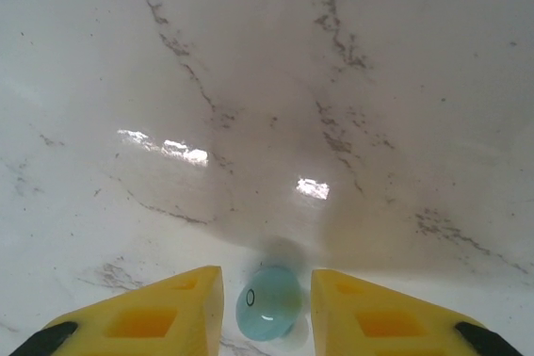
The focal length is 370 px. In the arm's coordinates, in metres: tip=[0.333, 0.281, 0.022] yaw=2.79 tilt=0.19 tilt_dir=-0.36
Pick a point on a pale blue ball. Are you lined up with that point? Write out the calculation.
Pale blue ball: at (268, 304)
Spot straight below the gripper: (271, 279)
Offset right in the image ≈ 0.001 m
Offset up in the image ≈ -0.002 m
Image right, in the arm's axes = (cos(yaw), sin(yaw)) = (cos(2.79), sin(2.79)) = (-0.939, 0.344)
Image up, in the arm's axes = (-sin(yaw), cos(yaw)) = (-0.344, -0.939)
Move = offset right · image right + offset up · image up = 0.001 · (-0.939, 0.344) + (-0.002) · (-0.344, -0.939) = (0.000, 0.002) m
Goal = tip + move = (0.333, 0.281) + (0.000, 0.002) = (0.333, 0.283) m
Length of the move = √(0.000² + 0.002²) = 0.002 m
Lined up (within 0.02 m)? 0.002 < 0.02, so yes
